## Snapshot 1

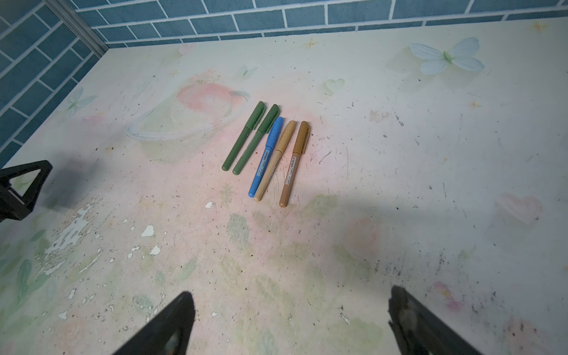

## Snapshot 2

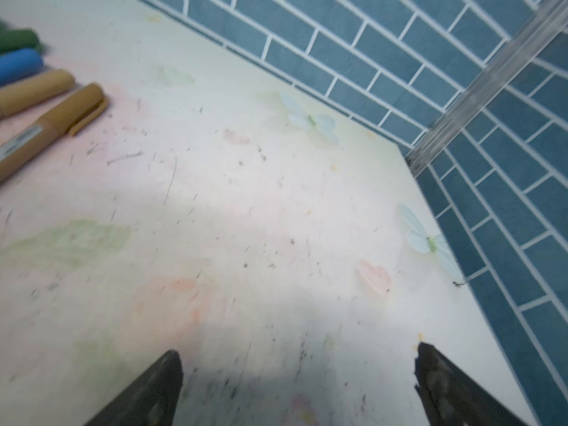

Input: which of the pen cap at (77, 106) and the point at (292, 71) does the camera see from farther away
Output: point at (292, 71)
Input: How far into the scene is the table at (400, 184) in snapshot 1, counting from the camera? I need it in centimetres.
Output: 26
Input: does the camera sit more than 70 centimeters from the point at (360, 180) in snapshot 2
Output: Nope
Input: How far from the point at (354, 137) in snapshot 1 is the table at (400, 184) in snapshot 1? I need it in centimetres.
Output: 9
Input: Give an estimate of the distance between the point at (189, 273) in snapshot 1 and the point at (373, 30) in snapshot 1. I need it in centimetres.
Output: 52
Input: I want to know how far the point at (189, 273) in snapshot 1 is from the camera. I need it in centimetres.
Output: 26
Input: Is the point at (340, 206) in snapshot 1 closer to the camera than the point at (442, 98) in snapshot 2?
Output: Yep
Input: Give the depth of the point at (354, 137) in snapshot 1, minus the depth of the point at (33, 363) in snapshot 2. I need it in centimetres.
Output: 20
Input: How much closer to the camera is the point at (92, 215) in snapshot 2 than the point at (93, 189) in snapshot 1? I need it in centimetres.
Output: 22
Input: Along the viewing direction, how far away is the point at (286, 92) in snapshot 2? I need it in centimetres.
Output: 41
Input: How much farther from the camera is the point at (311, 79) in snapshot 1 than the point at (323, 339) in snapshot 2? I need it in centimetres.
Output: 22
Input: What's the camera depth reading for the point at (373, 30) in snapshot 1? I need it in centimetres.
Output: 41
